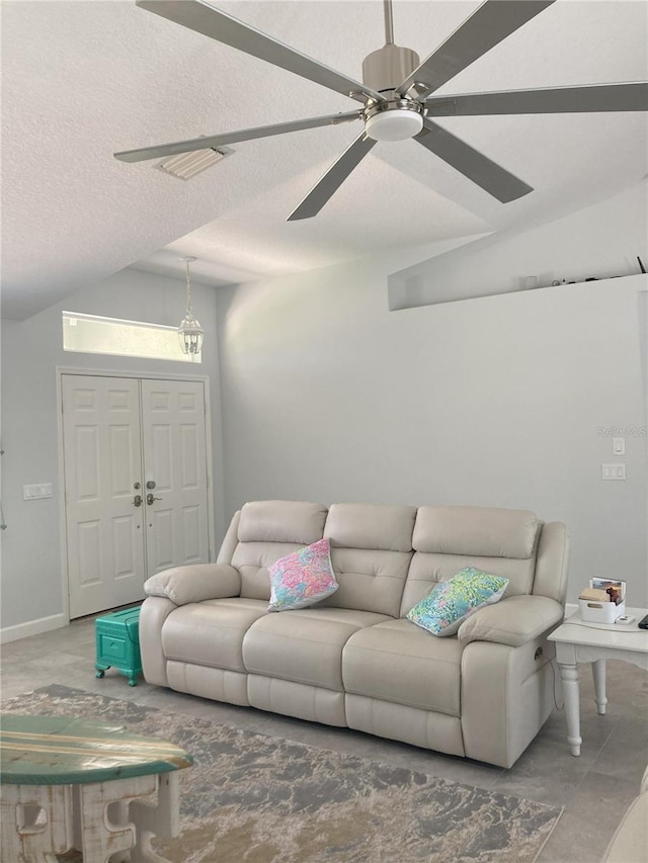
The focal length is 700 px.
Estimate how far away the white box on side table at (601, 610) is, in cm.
309.2
